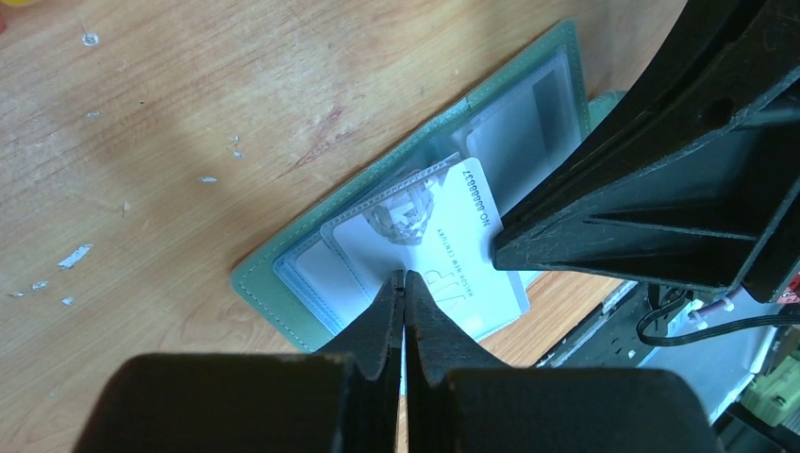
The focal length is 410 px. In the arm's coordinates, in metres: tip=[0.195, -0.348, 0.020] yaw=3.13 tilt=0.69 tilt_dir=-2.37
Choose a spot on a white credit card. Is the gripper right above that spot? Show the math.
White credit card: at (424, 228)
Where the gripper would land: (385, 262)
Offset right in the image: about 0.006 m
Offset up in the image: about 0.020 m
Image right, in the arm's axes = (cos(yaw), sin(yaw)) = (cos(3.13), sin(3.13)) = (-1.000, 0.012)
Image up, in the arm's axes = (-sin(yaw), cos(yaw)) = (-0.012, -1.000)
Move = offset right * image right + offset up * image up = 0.006 * (-1.000, 0.012) + 0.020 * (-0.012, -1.000) = (-0.006, -0.020) m
Target = tip + move = (0.195, -0.348) + (-0.006, -0.020) = (0.189, -0.368) m
Distance to move = sqrt((-0.006)^2 + (-0.020)^2) = 0.021 m
Lined up (within 0.02 m)? 0.021 >= 0.02, so no
